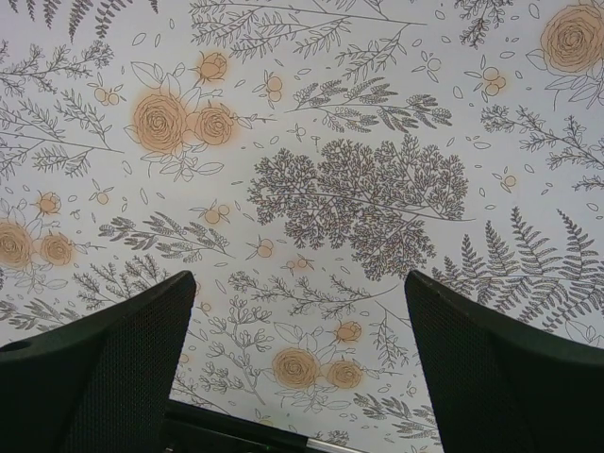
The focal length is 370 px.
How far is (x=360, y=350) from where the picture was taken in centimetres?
29.8

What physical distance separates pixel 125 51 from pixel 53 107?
0.235 feet

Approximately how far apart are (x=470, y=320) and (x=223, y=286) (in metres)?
0.231

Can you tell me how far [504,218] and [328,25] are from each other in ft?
0.586

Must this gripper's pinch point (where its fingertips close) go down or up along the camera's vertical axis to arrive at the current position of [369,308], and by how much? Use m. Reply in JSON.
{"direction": "down", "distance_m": 0.041}

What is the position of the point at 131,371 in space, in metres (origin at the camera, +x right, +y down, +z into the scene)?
(-0.044, 0.036, 0.095)

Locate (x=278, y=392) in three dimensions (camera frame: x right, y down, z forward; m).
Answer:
(-0.020, 0.138, 0.316)

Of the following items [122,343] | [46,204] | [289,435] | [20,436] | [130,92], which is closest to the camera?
[20,436]

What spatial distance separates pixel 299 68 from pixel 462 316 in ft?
0.681

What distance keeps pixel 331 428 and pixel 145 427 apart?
0.255m

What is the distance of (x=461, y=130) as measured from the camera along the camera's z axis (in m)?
0.249

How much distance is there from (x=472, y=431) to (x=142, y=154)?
0.269m

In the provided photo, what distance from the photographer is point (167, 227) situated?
289 mm

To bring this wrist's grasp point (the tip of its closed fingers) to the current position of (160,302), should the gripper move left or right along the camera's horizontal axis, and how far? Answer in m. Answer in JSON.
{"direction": "left", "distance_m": 0.042}

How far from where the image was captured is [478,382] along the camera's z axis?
8.7cm

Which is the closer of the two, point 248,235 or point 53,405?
point 53,405

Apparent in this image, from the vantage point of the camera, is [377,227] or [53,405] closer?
[53,405]

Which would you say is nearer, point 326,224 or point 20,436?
point 20,436

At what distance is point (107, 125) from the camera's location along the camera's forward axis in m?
0.274

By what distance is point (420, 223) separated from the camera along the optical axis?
10.52 inches

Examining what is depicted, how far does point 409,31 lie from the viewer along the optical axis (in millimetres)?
237

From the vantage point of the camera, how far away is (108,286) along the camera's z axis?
0.308m

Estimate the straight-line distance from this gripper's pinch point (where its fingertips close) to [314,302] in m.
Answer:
0.148

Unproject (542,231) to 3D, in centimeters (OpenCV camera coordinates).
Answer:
(16.9, 0.1, 25.9)

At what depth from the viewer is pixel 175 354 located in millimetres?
126

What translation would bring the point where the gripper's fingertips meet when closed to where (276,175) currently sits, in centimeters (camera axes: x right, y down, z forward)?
(-1.7, -5.9, 12.1)

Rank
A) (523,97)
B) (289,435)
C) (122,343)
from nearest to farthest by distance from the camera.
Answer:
(122,343) → (523,97) → (289,435)
